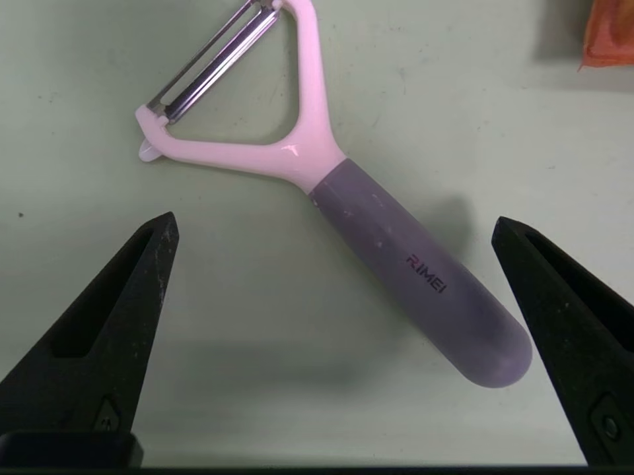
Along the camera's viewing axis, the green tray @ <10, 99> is 13.6 cm out.
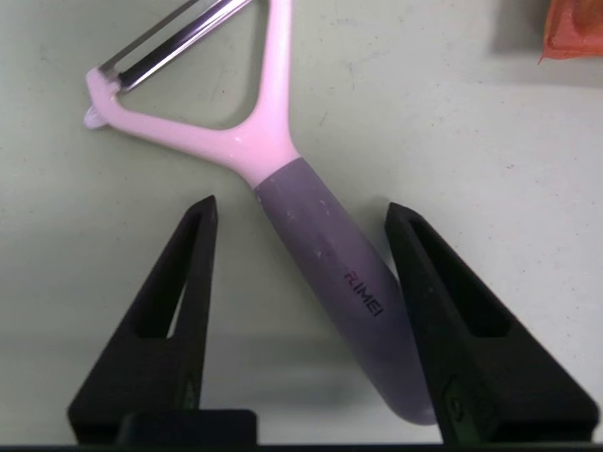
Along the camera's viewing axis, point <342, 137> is 12.9 cm out.
